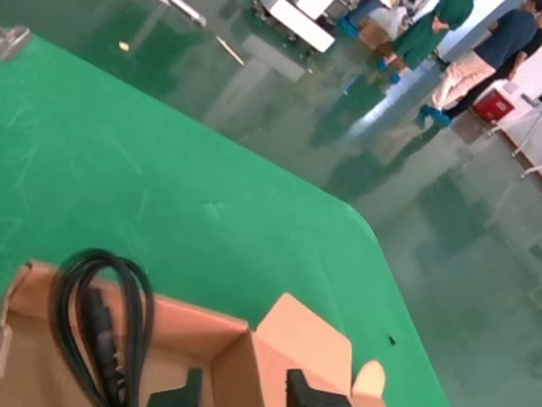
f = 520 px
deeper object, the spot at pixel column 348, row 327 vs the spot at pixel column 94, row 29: the spot at pixel column 94, row 29
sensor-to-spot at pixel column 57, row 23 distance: 2.14 m
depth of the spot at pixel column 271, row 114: 2.86 m
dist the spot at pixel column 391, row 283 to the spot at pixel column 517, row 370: 2.15 m
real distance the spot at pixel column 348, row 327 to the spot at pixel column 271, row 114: 2.37 m
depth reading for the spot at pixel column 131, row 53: 2.35 m
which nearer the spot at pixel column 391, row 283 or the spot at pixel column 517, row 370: the spot at pixel column 391, row 283
